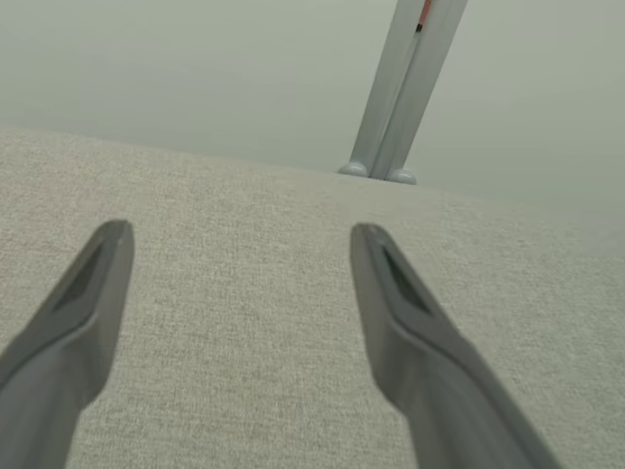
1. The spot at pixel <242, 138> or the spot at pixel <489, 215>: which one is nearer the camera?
the spot at pixel <489, 215>
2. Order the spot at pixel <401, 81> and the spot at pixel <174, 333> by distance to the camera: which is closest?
the spot at pixel <174, 333>
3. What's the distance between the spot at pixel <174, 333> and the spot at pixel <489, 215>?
approximately 267 millimeters
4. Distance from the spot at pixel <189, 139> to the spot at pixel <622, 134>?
approximately 564 millimeters
